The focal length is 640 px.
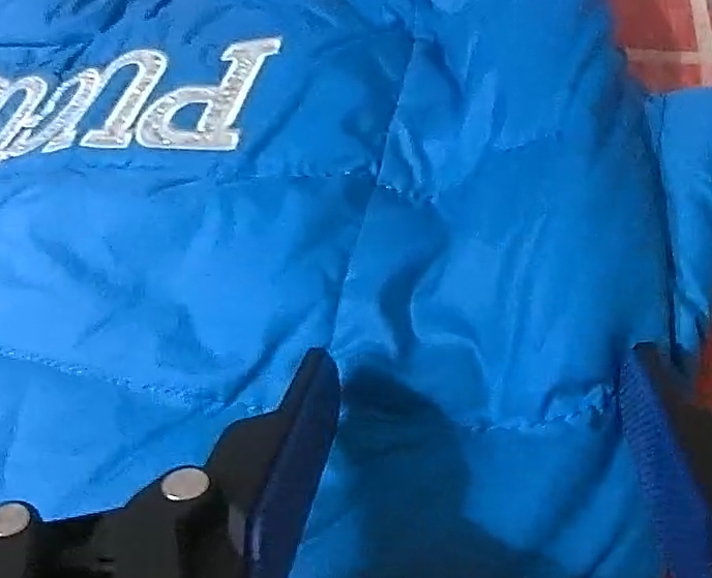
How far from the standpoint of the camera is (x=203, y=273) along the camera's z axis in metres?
0.161

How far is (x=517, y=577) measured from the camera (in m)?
0.108

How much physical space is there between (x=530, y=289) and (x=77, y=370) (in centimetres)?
11.7

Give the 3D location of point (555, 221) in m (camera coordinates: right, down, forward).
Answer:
(0.044, -0.014, 0.134)

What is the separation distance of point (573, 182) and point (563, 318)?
3.4cm

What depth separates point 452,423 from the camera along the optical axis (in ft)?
0.420

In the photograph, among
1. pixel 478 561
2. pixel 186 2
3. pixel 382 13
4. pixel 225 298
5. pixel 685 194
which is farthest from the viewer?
pixel 186 2

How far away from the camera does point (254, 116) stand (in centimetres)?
18.3

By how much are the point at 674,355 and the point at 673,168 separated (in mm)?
48

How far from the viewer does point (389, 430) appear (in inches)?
5.15

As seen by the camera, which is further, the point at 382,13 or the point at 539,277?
the point at 382,13

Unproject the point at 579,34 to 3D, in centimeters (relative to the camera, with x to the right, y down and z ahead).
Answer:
(5.9, -6.9, 15.5)

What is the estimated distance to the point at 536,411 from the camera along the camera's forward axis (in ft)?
0.399

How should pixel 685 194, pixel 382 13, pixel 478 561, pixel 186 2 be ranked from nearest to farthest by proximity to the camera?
pixel 478 561 < pixel 685 194 < pixel 382 13 < pixel 186 2

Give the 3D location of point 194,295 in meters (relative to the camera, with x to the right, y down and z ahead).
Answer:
(-0.041, 0.002, 0.159)

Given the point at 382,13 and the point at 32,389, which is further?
the point at 382,13

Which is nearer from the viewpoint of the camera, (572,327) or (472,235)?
(572,327)

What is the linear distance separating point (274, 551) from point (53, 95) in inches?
8.50

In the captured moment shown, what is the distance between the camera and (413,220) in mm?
156

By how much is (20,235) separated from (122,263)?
1.96 inches

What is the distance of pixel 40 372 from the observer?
6.30 inches

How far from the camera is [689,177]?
137 mm
